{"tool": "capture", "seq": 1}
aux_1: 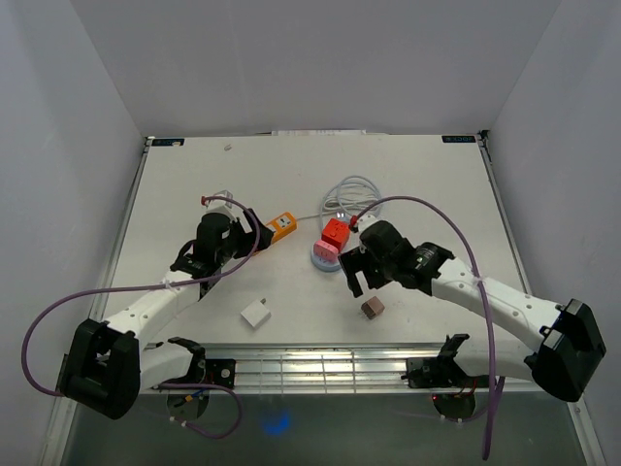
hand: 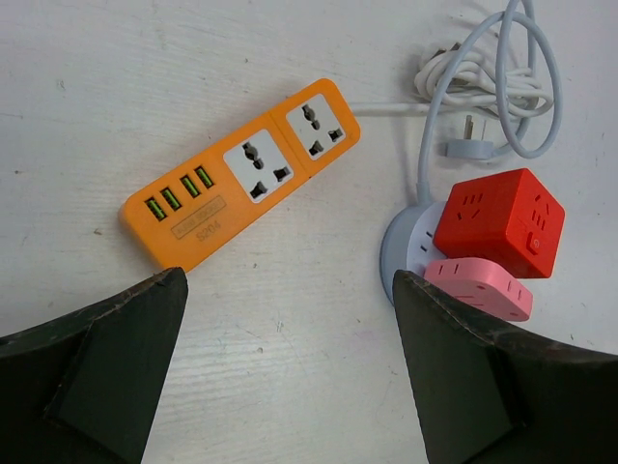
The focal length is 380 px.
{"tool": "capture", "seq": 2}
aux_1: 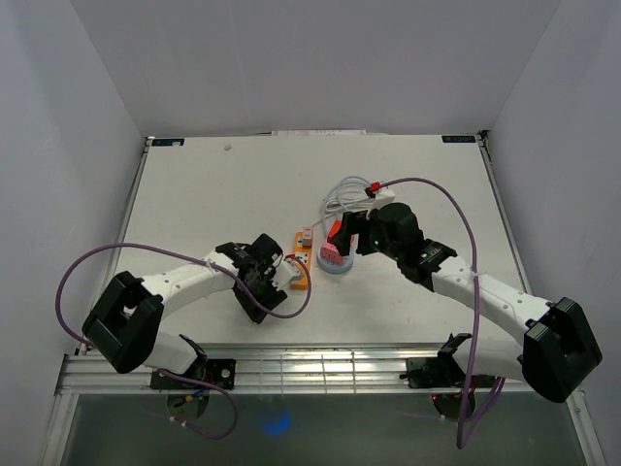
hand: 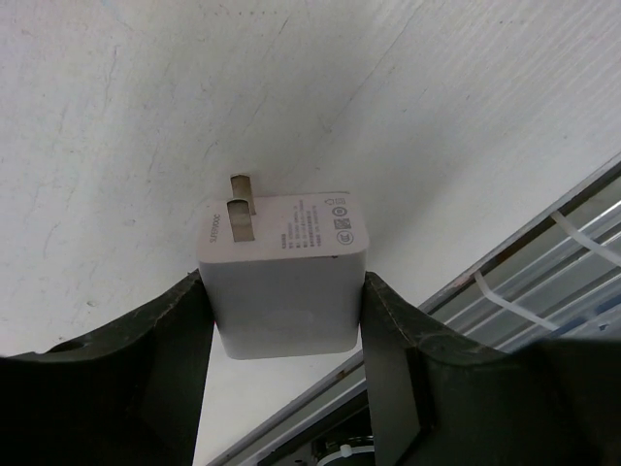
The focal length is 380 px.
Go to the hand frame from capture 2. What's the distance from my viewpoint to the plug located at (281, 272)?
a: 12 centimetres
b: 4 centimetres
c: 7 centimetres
a
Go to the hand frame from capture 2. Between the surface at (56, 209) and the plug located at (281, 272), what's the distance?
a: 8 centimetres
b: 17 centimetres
a
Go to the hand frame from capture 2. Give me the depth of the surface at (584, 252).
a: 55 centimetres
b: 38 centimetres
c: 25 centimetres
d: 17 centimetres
d
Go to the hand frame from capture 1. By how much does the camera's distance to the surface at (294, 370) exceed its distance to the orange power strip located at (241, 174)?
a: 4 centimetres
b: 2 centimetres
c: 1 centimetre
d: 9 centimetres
a
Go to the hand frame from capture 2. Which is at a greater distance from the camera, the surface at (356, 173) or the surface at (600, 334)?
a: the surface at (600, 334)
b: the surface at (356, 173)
a
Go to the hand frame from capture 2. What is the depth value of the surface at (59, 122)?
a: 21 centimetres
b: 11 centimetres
b
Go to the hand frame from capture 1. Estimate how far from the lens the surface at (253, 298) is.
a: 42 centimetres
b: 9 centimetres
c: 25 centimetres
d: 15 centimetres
c
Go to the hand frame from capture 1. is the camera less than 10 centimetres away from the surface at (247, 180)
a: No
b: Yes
a
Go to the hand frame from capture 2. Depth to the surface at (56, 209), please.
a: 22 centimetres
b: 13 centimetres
b
